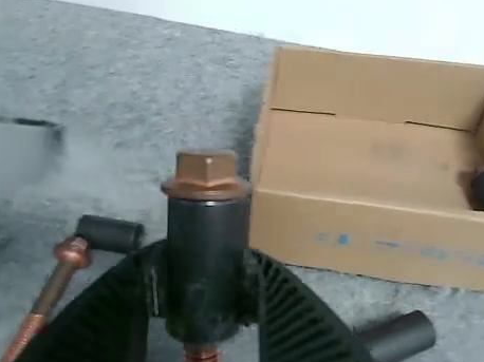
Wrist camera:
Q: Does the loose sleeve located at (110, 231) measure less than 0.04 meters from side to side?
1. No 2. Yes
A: 2
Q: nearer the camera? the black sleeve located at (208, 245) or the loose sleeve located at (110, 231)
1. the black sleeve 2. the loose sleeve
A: 1
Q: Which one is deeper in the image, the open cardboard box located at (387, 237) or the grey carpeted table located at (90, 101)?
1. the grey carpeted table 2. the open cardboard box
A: 1
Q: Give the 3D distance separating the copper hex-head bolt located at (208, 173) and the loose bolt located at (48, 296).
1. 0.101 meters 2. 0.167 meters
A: 2
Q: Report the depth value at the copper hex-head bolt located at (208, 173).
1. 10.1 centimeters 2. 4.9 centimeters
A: 1
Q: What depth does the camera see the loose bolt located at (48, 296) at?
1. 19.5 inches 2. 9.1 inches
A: 2
